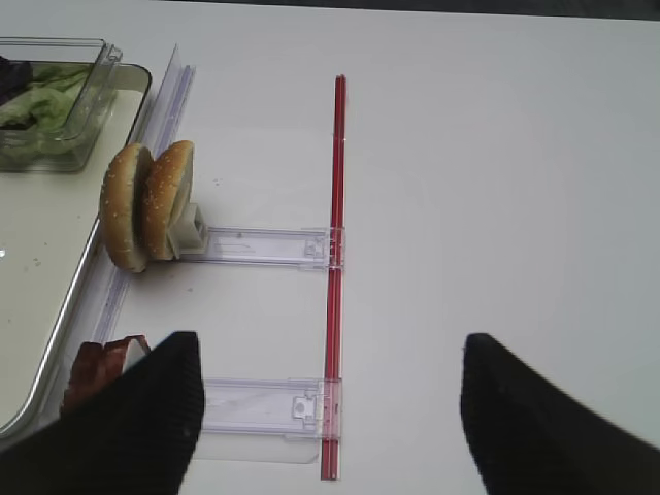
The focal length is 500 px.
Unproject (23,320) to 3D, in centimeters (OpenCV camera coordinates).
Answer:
(-22.1, 6.3, 36.2)

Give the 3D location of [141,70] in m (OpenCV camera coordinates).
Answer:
(-0.189, -0.160, 0.502)

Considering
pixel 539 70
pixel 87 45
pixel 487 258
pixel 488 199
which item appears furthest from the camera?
pixel 539 70

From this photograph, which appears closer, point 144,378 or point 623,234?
point 144,378

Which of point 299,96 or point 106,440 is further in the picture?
point 299,96

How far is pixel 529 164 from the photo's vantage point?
0.470 m

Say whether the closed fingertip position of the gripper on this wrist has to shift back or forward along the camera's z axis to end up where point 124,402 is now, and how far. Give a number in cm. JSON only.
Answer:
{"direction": "back", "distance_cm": 3.4}

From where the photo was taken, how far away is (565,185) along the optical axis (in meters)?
0.457

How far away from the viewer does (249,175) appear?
453 millimetres

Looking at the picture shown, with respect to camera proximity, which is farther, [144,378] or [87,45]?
[87,45]

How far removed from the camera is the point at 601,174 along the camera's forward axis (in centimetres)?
46.5

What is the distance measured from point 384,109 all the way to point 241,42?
7.44 inches

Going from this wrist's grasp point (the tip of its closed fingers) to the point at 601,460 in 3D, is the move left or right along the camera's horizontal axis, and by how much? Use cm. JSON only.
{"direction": "right", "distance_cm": 3.7}

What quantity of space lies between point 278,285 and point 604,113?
14.88 inches

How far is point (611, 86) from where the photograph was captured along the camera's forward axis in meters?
0.542

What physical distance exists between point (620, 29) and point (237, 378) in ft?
1.956

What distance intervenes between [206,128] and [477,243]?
27.5 cm

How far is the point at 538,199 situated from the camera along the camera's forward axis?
446 mm

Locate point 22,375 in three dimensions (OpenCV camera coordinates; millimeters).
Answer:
(-207, 96, 338)

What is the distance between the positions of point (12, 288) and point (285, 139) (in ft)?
0.836

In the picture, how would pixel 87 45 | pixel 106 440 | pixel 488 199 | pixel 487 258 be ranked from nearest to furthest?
pixel 106 440, pixel 487 258, pixel 488 199, pixel 87 45

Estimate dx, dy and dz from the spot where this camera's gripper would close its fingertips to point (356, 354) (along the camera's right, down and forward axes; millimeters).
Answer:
(17, 54, 236)

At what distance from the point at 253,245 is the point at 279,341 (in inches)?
3.42

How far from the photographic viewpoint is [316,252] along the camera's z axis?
1.332 ft

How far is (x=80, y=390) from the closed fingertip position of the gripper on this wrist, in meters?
0.220

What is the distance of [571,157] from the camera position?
0.477m

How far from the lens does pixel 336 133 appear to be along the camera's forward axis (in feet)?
1.606
